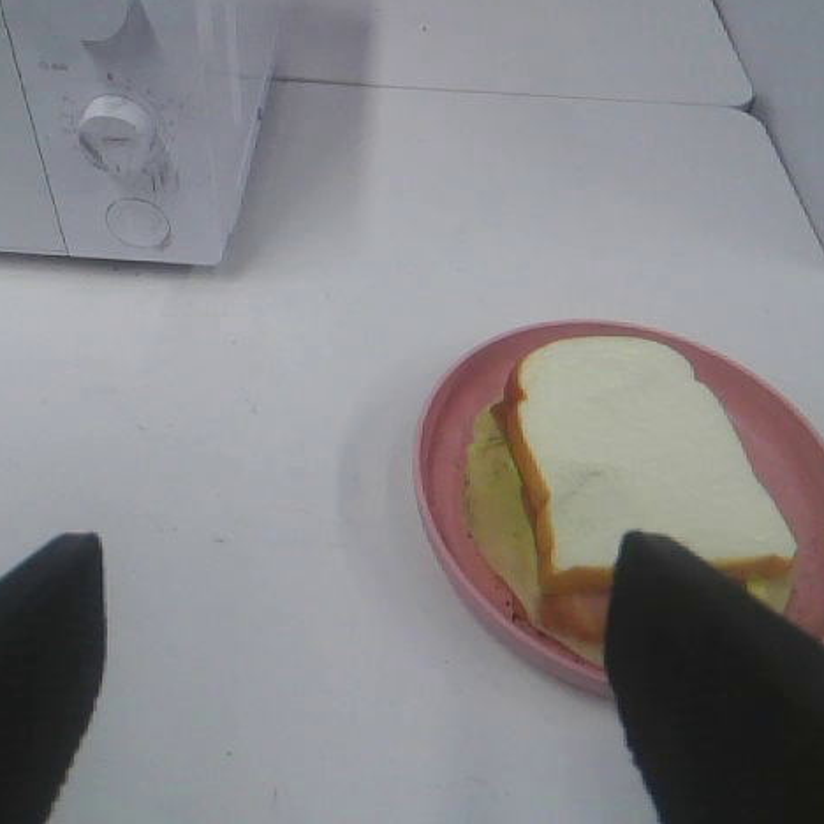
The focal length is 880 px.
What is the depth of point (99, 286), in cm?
54.0
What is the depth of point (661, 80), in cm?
72.6
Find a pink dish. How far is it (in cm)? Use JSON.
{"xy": [793, 462], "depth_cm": 44.2}
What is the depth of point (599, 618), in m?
0.37
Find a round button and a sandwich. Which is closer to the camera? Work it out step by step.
Round button: at (136, 220), depth ≈ 50.8 cm
Sandwich: at (604, 441), depth ≈ 40.3 cm
Depths: 40.3 < 50.8
Closer to the camera: sandwich
